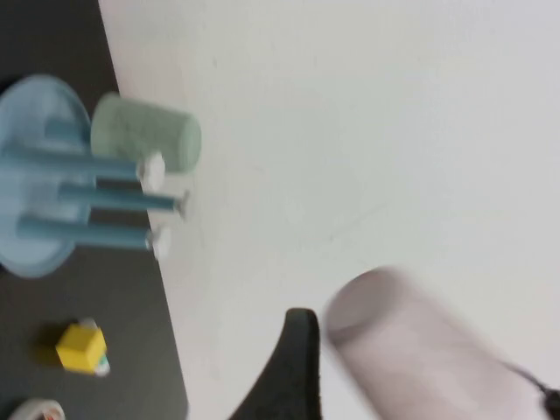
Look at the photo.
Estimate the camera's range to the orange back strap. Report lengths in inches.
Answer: This image doesn't seem to have an orange back strap in it.
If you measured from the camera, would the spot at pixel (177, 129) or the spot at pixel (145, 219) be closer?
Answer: It's the spot at pixel (177, 129).
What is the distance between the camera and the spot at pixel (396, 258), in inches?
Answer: Its depth is about 30.4 inches.
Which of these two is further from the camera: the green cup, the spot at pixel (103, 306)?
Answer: the spot at pixel (103, 306)
